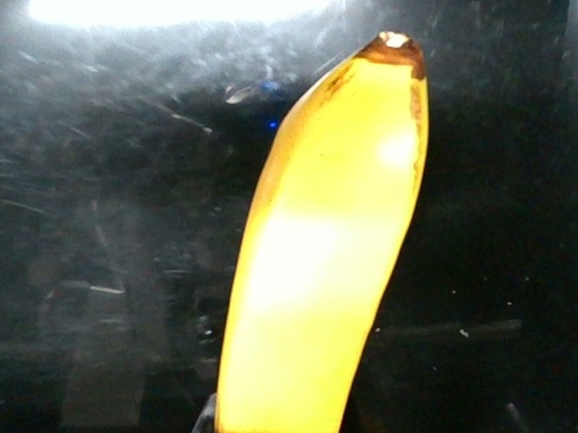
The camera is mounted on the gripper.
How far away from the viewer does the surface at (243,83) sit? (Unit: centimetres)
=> 14.1
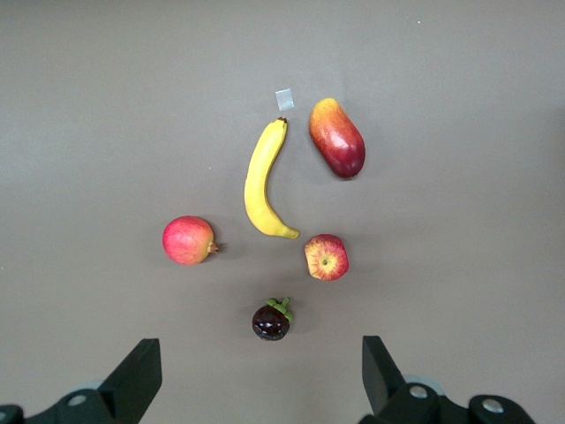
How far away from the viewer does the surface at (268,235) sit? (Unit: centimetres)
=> 57.1
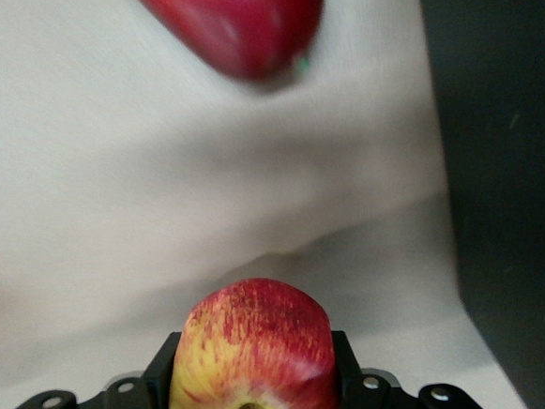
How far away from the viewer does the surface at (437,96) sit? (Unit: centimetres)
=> 16.2
